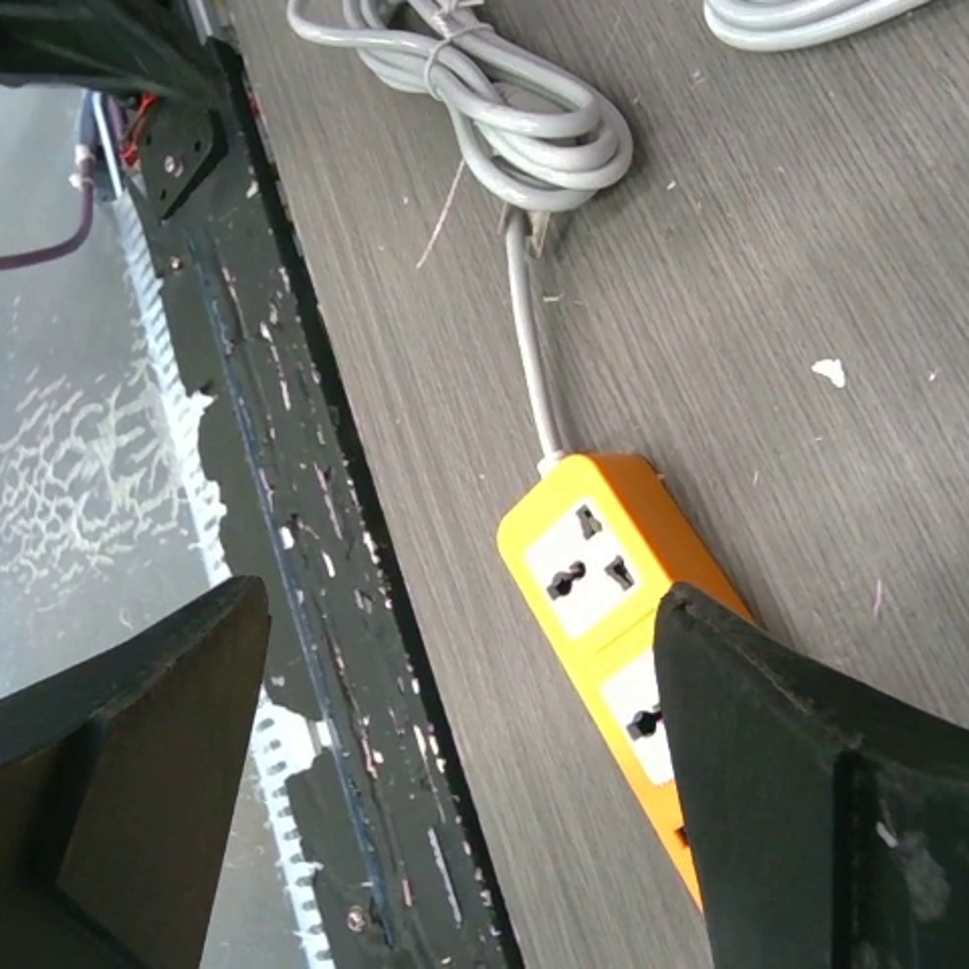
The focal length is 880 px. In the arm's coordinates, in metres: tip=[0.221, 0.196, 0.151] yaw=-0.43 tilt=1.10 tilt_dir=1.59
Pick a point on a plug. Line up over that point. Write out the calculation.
Plug: pixel (598, 540)
Going straight down, the gripper lands at: (775, 574)
Error right in the picture ~ -0.043 m
Error up in the picture ~ 0.011 m
Picture right, in the arm's axes = (cos(yaw), sin(yaw)) = (cos(-0.43), sin(-0.43)) = (0.909, -0.417)
Picture up, in the arm's axes = (-sin(yaw), cos(yaw)) = (0.417, 0.909)
Move = error right * picture right + error up * picture up = -0.043 * (0.909, -0.417) + 0.011 * (0.417, 0.909) = (-0.034, 0.028) m
Goal = tip + move = (0.221, 0.196) + (-0.034, 0.028) = (0.187, 0.224) m
Length of the move = sqrt((-0.034)**2 + 0.028**2) = 0.044 m
Already lined up (within 0.02 m)? 0.044 >= 0.02, so no
